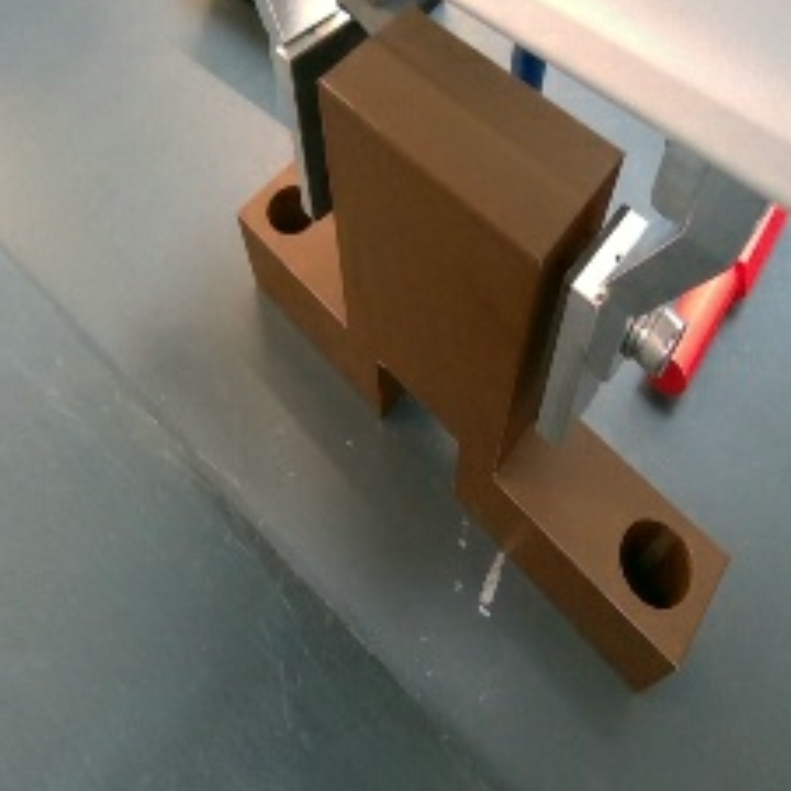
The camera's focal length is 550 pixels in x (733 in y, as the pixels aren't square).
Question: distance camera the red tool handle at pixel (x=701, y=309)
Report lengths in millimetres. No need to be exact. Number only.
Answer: 197

